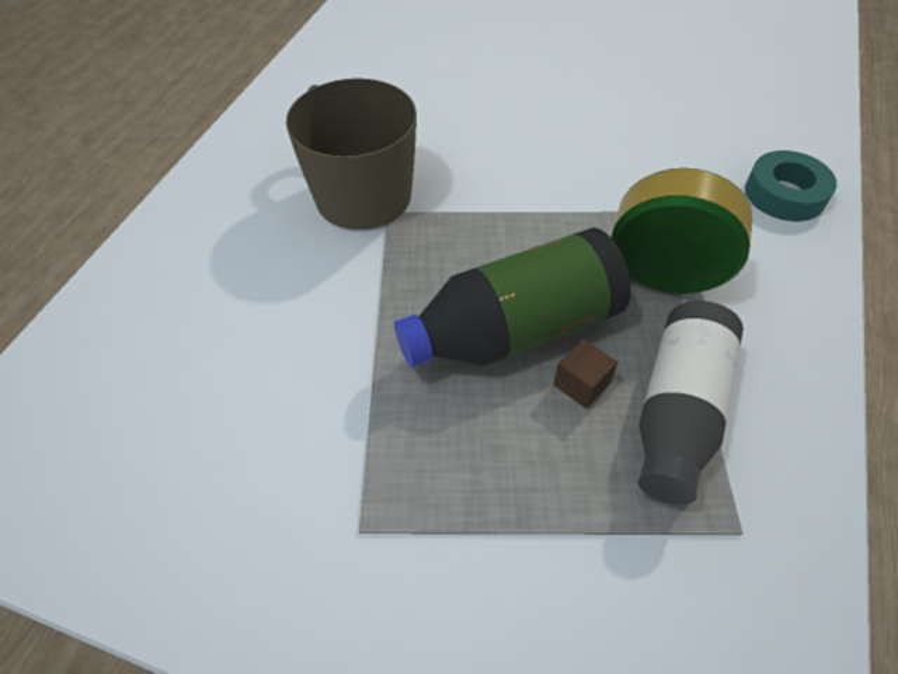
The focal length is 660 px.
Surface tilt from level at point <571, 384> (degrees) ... 89
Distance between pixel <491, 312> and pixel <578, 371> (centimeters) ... 6
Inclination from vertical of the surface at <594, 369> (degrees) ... 90
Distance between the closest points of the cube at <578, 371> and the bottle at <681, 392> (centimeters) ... 2
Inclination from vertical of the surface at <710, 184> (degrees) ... 81
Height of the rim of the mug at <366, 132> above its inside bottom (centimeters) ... 7
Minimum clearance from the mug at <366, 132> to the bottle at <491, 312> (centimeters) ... 10
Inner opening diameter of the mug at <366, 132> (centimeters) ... 9
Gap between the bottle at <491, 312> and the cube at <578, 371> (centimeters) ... 1
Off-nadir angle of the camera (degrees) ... 36
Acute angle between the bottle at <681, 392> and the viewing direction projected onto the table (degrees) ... 23
